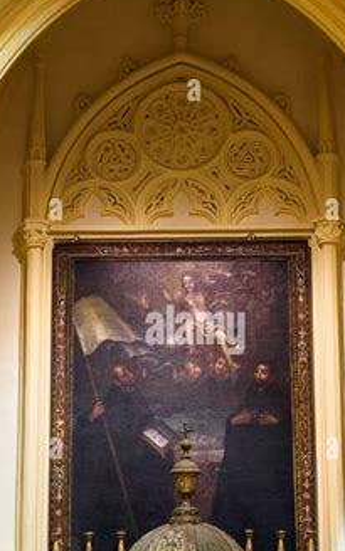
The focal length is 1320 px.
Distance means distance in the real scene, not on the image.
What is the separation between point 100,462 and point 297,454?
1.37m

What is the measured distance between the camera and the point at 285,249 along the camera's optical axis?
31.3ft

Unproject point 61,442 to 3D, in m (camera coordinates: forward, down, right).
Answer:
(9.11, 1.16, -0.77)

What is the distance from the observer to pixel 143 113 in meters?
9.93

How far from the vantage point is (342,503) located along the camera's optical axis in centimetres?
894

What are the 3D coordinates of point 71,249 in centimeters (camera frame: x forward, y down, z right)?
(958, -19, -73)

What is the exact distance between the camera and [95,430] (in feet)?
30.0

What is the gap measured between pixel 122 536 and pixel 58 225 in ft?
7.66

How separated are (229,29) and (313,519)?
3717 mm

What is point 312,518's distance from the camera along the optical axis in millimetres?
8925

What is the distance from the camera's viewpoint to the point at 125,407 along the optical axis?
9.21 meters

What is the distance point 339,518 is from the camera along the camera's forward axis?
8876mm

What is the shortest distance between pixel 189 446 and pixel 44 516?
203 centimetres

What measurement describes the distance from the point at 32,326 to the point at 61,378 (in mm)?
420

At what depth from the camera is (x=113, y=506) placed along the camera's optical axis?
9.00 meters

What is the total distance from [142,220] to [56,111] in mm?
1087

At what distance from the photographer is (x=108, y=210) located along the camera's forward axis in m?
9.67

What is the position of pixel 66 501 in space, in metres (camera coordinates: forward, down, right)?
(9.01, 1.56, -0.73)
